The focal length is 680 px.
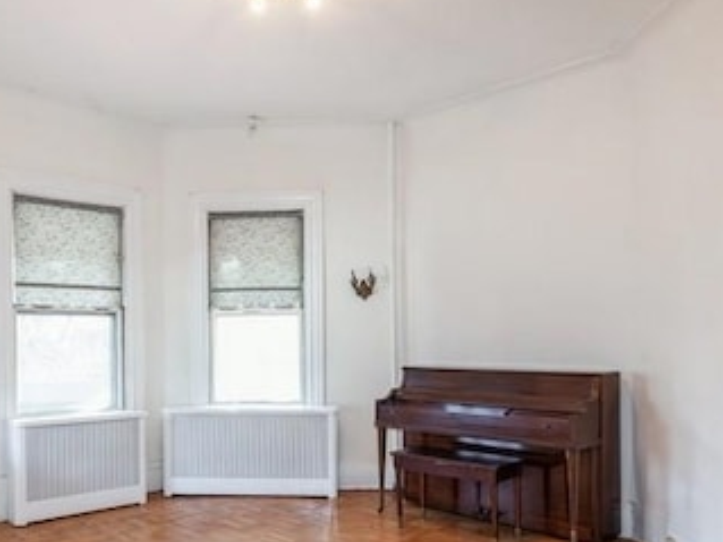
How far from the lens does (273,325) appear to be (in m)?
5.38

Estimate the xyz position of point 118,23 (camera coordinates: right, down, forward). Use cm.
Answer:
(-131, -132, 360)

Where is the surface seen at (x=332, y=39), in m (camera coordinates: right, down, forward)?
(-0.20, -1.31, 4.02)

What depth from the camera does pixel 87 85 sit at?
440cm

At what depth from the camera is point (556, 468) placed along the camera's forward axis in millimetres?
4171

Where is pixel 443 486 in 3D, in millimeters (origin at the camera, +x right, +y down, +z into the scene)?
(529, 1467, 4647)

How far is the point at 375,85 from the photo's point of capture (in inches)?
187

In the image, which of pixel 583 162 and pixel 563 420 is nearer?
pixel 563 420

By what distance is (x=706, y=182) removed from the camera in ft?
11.8

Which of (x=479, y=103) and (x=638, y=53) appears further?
(x=479, y=103)

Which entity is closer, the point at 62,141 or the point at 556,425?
the point at 556,425

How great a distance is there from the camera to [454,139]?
524 cm

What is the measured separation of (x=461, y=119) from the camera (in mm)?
5217

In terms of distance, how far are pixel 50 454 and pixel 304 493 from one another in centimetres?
186

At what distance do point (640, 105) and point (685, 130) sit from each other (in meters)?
0.55

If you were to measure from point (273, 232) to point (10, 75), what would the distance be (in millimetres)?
2194

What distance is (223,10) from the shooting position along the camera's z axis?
355cm

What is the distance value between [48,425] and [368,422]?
2.37 meters

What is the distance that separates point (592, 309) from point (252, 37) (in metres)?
2.65

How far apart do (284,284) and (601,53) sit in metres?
2.64

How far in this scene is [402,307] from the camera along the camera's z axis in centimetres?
534
